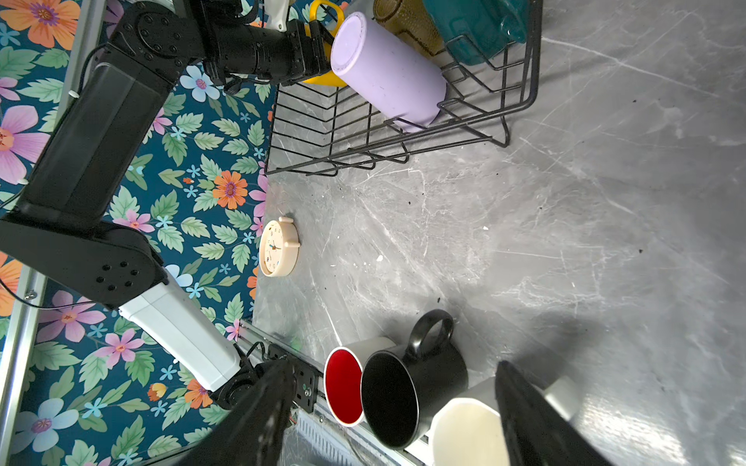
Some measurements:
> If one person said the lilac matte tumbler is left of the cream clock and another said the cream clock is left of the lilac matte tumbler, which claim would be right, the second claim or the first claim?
The second claim.
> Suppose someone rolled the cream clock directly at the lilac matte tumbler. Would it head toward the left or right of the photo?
Right.
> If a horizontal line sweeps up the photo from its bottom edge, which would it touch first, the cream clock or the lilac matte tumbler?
The cream clock.
